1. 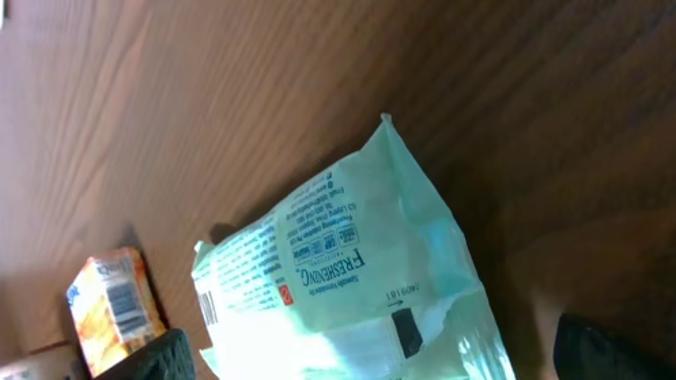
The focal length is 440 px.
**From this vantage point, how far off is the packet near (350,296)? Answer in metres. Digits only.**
0.102

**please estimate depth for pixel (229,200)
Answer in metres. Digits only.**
0.172

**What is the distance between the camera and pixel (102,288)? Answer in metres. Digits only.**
0.229

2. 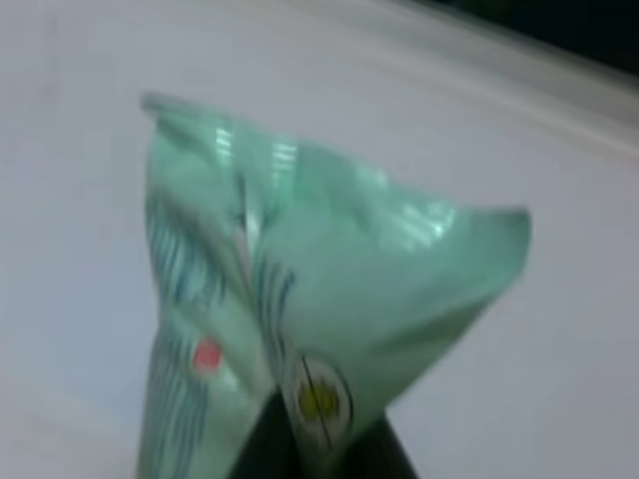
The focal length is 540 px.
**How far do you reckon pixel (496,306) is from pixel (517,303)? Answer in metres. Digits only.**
0.010

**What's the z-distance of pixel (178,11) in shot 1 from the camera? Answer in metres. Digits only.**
0.176

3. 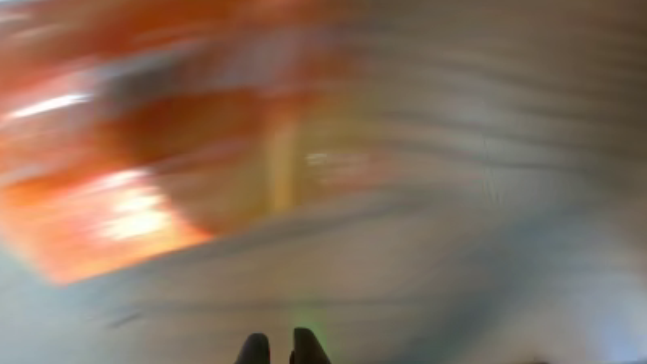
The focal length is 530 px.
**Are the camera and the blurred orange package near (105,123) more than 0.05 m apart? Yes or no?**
yes

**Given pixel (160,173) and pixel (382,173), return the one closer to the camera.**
pixel (160,173)

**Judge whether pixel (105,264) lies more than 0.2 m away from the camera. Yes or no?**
no

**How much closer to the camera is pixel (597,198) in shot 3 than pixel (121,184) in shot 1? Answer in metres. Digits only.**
0.042

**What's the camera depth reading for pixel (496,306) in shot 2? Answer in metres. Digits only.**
0.260

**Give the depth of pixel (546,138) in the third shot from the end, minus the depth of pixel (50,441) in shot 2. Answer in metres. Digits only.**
-0.227

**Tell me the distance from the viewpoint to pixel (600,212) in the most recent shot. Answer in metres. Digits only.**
0.214

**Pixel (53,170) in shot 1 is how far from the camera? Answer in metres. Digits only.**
0.329

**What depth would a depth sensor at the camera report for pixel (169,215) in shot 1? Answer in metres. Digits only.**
0.210

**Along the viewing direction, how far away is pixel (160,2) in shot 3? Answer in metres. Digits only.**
0.082

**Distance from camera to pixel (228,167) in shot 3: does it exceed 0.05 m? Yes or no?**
yes

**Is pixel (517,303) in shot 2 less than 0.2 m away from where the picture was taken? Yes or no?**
no

